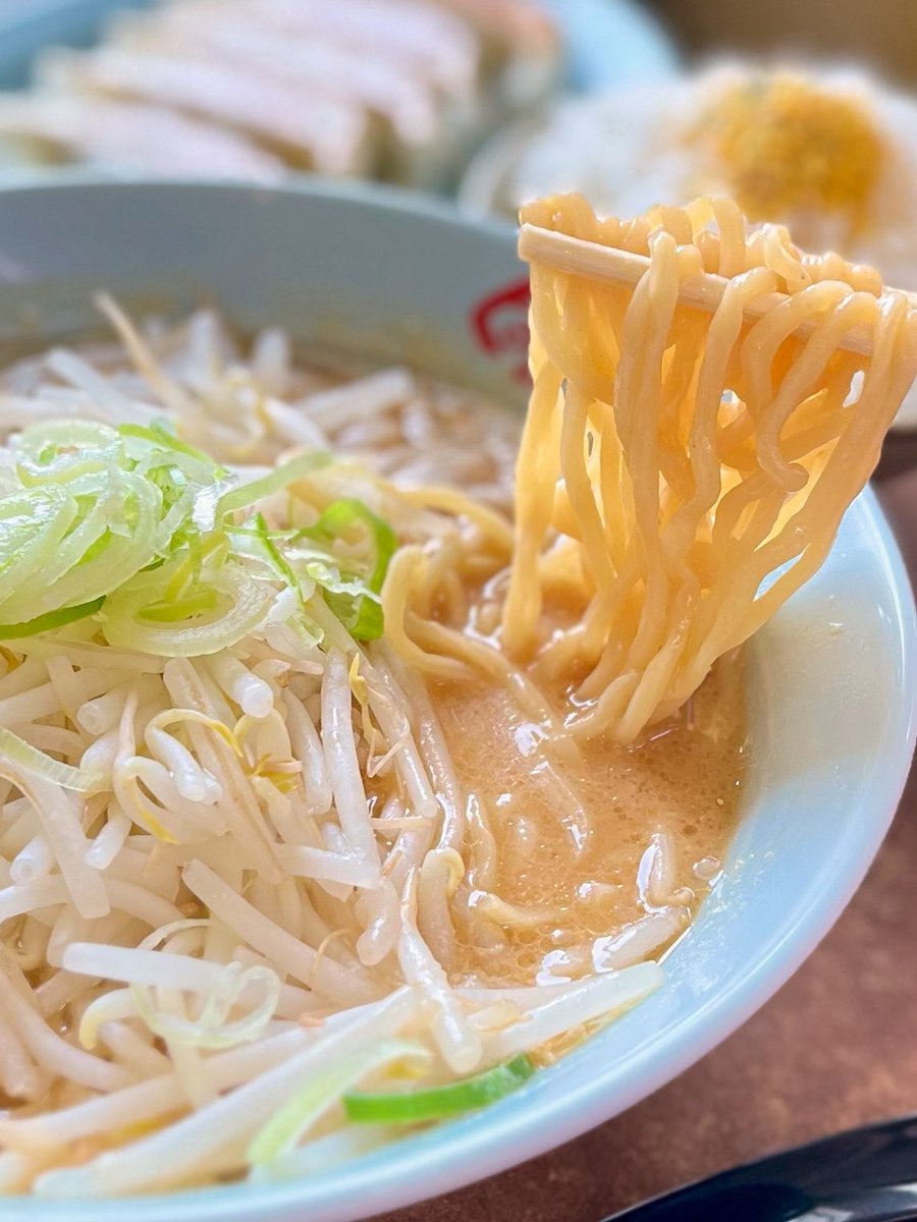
est. distance the sliced green onion near column 439, row 1096 to the spot at column 859, row 755 (centimeters): 10.1
the spot at column 713, row 991–the spot at column 246, row 990 distance (centimeters): 8.2
range to the sliced green onion near column 439, row 1096 (centimeters): 31.9
nearer of the spot at column 506, row 718 and the spot at column 246, row 990: spot at column 246, row 990
the spot at column 713, row 991 distance from lens (centimeters): 32.8
the spot at column 859, row 755 depth estimate (centimeters): 35.4
